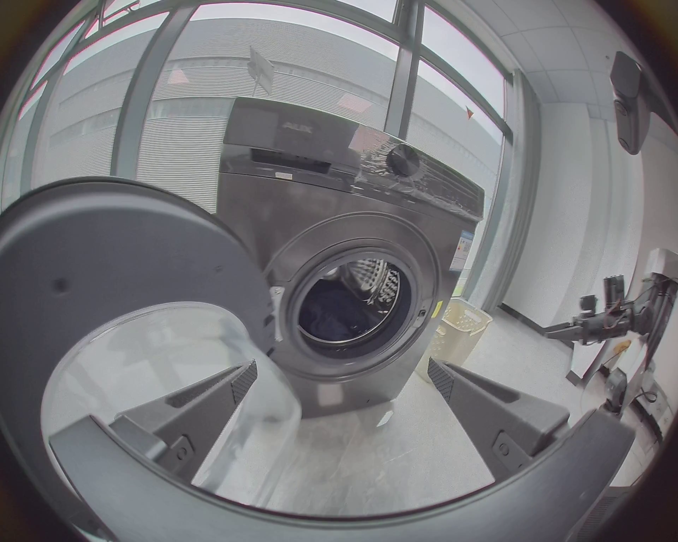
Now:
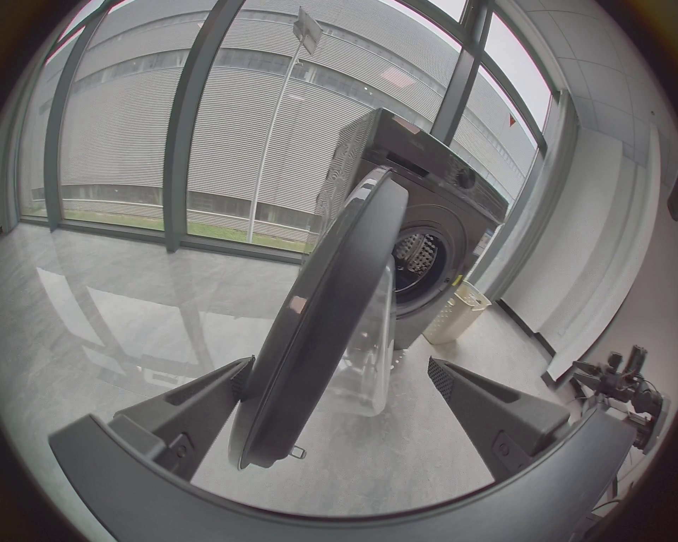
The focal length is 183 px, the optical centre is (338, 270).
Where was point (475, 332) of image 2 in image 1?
[481, 351]
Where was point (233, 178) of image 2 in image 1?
hidden
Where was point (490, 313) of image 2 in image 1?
[495, 323]
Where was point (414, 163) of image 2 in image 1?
[299, 156]
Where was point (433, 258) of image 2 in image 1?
[397, 287]
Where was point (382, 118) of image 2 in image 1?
[236, 110]
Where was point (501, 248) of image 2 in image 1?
[491, 250]
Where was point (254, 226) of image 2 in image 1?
hidden
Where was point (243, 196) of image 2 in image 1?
hidden
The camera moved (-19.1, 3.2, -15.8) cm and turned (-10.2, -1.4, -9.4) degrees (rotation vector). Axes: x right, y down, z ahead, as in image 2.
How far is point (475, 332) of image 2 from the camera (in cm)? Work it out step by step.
In image 1: (481, 351)
Lens distortion: too large to triangulate
Depth: about 128.2 cm
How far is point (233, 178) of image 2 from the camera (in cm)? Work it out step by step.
In image 1: hidden, so can't triangulate
Depth: about 91.6 cm
